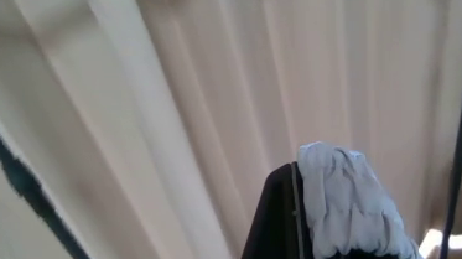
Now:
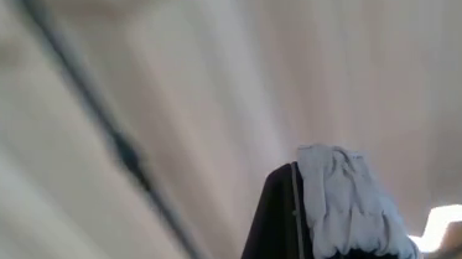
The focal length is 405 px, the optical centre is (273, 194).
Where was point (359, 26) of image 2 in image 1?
[284, 73]
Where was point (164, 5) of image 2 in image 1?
[85, 39]
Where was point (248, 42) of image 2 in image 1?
[162, 81]
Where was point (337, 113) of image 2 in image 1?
[263, 152]
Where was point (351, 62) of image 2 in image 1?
[276, 105]
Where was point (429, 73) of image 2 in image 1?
[353, 121]
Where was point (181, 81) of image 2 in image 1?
[105, 111]
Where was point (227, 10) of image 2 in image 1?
[140, 50]
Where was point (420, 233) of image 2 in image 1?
out of view
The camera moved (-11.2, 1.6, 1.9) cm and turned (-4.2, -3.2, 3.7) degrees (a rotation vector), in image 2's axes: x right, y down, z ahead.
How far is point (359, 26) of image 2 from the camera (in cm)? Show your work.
Same point in image 1: (284, 73)
Lens distortion: small
Without the rotation = (284, 73) rotated by (4.2, 3.2, -3.7) degrees = (298, 38)
Disparity in x = 298 − 359 = -61 px
Pixels from centre = 298 − 273 = 25 px
Depth = (focal length × move right − pixels from centre × move ahead) ÷ disparity = (405 × (-11.2) − 25 × 1.9) ÷ (-61) = (-4536 − 47.5) ÷ (-61) = -4583.5 ÷ (-61) = 75.1 cm
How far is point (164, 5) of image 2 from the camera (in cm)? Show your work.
Same point in image 1: (85, 39)
Lens distortion: small
Without the rotation = (85, 39) rotated by (4.2, 3.2, -3.7) degrees = (96, 20)
Disparity in x = 96 − 164 = -68 px
Pixels from centre = 96 − 273 = -177 px
Depth = (focal length × move right − pixels from centre × move ahead) ÷ disparity = (405 × (-11.2) − (-177) × 1.9) ÷ (-68) = (-4536 − (-336.3)) ÷ (-68) = -4199.7 ÷ (-68) = 61.8 cm
